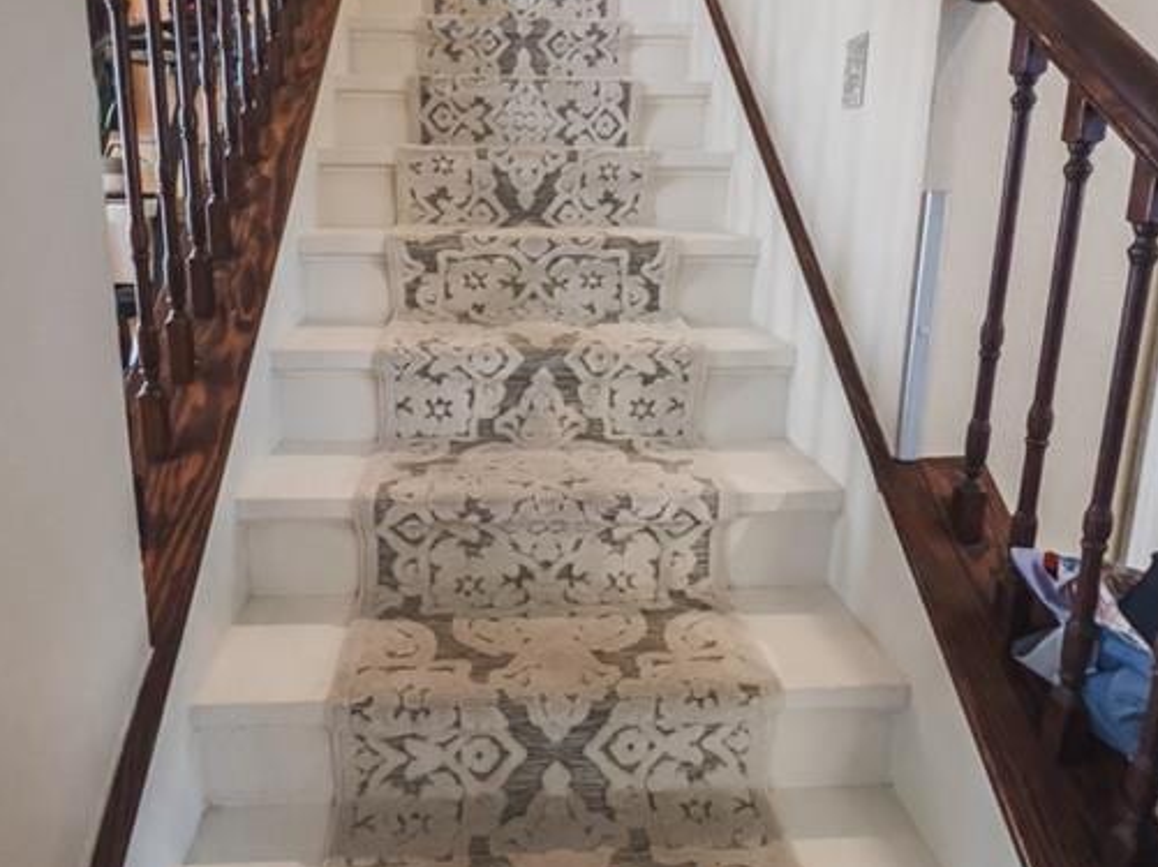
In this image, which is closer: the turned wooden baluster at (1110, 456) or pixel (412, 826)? the turned wooden baluster at (1110, 456)
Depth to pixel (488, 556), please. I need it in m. 1.74 metres
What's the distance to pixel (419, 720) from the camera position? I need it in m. 1.49 metres
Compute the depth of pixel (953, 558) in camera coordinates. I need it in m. 1.52 metres
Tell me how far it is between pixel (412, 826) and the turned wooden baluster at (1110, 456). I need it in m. 1.03 metres
